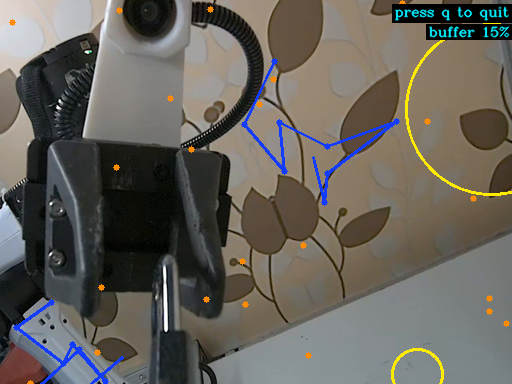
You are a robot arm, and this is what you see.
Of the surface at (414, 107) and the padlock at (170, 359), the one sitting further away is the surface at (414, 107).
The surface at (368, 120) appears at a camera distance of 76.6 cm.
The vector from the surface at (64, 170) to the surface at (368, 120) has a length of 69.3 cm.
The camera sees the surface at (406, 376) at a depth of 60.1 cm.
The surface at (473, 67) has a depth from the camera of 78.3 cm.
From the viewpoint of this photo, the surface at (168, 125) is 19.1 cm away.
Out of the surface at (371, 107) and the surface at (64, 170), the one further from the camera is the surface at (371, 107).
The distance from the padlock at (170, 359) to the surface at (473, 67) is 83.6 cm.
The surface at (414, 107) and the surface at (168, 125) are 68.1 cm apart.
